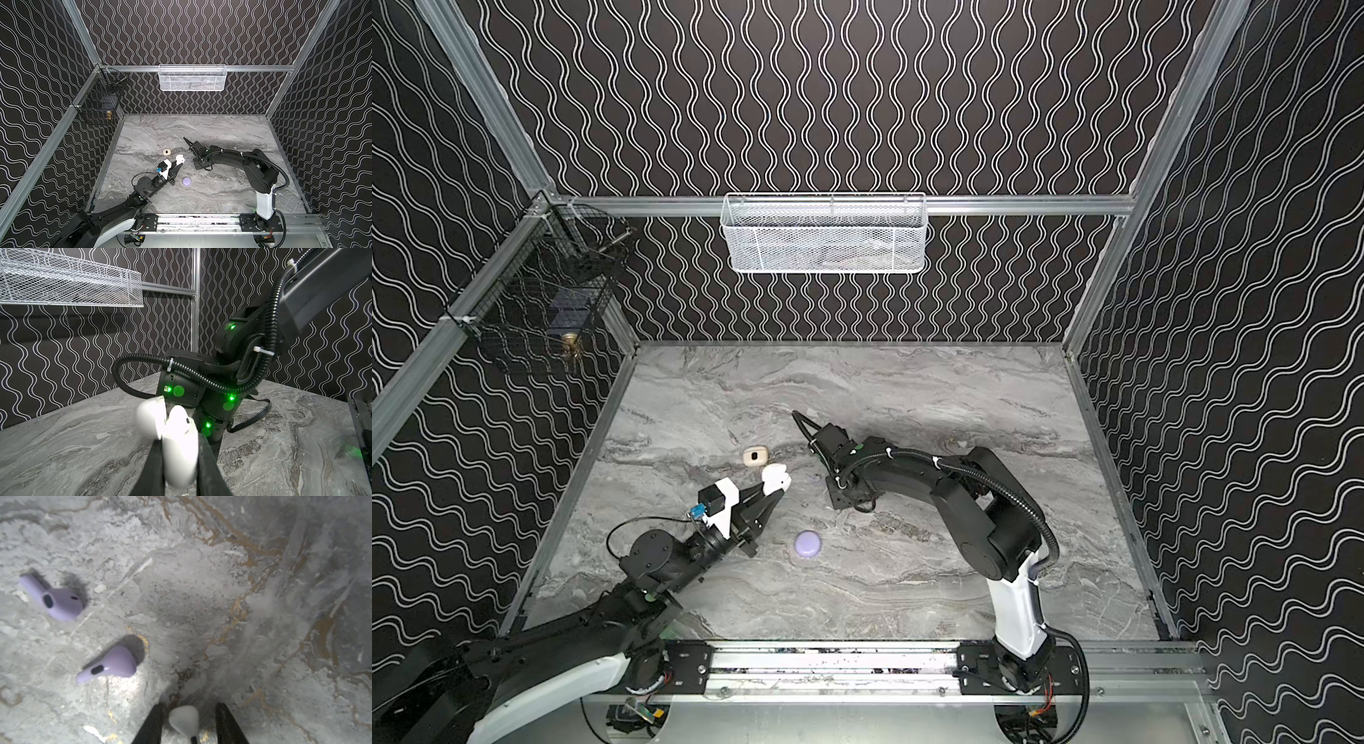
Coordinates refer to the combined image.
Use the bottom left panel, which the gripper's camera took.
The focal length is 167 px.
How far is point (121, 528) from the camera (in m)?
0.084
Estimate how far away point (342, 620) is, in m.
0.093
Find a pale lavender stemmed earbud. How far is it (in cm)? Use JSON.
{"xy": [63, 602], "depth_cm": 7.5}
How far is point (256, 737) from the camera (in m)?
0.101
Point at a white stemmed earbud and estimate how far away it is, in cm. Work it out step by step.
Position in the image: (183, 719)
Edge pixels: (171, 726), (199, 726)
Apparent size = 199 - 171 = 28 px
Actual size ≈ 1.5 cm
Distance from the camera = focal length * actual size / apparent size = 167 * 1.5 / 28 = 8.9 cm
